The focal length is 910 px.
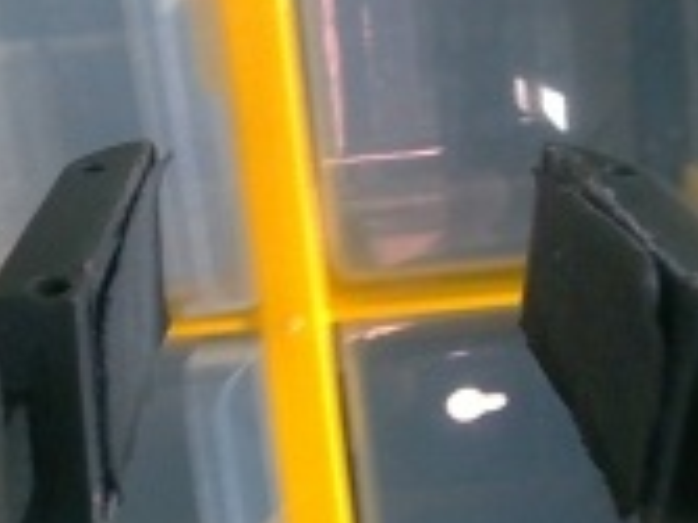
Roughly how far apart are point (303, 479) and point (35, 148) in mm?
76

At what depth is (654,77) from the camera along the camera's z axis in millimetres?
171

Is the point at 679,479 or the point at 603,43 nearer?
the point at 679,479

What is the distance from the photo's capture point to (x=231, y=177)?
0.154 m

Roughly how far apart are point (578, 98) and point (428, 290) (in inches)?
1.82

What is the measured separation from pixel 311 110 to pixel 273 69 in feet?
0.049

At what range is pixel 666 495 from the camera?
0.274ft

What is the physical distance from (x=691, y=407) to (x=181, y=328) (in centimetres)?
10.0

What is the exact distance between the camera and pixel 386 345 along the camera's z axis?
0.552 ft

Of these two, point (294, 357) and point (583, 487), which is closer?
point (294, 357)

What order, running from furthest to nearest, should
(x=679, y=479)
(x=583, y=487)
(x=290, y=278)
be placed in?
(x=583, y=487)
(x=290, y=278)
(x=679, y=479)

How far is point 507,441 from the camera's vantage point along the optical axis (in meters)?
0.177

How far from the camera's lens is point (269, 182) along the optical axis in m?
0.152

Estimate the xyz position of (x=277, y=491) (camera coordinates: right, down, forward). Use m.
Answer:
(-0.013, 0.042, 0.170)

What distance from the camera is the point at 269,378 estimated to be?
163 mm

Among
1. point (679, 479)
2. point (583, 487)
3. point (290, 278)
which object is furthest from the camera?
point (583, 487)

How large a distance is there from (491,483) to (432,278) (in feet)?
0.139

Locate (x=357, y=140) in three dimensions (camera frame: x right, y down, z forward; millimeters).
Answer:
(1, -22, 167)

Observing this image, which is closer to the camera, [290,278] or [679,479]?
[679,479]

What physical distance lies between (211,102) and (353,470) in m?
0.073

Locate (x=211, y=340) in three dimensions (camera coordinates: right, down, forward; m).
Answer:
(-0.025, 0.014, 0.162)

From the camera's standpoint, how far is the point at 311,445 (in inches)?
6.50

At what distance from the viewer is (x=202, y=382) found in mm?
163
